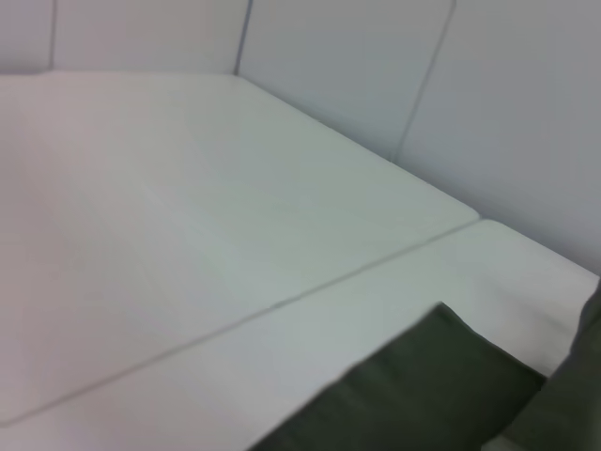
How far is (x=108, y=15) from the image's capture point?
929 mm

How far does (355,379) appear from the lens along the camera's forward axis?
18.65 inches

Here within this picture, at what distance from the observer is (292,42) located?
1.11 m

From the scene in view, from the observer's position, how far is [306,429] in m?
0.41

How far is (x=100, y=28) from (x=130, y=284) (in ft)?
1.93

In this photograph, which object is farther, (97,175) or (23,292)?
(97,175)

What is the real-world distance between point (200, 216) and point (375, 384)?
0.921ft

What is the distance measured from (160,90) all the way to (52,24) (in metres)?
0.19

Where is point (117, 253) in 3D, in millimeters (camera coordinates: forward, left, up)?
(540, 166, -22)

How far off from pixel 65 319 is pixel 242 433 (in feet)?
0.54

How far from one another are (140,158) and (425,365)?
0.44 m

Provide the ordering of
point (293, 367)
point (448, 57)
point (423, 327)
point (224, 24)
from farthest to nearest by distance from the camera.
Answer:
point (224, 24)
point (448, 57)
point (423, 327)
point (293, 367)

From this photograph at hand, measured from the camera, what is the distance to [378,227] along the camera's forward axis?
752mm

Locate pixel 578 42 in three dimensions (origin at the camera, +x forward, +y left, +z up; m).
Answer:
(0.803, -0.395, 0.260)

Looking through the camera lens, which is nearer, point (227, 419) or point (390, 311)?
point (227, 419)

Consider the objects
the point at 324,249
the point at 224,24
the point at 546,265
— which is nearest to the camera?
the point at 324,249

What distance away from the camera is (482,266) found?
2.415ft

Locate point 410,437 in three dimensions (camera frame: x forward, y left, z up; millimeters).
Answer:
(432, -87, -156)

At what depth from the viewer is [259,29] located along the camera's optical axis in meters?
1.15

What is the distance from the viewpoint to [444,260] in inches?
28.36

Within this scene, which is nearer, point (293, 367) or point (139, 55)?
point (293, 367)

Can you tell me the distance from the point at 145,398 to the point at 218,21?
87.1cm

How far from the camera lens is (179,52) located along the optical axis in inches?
42.03
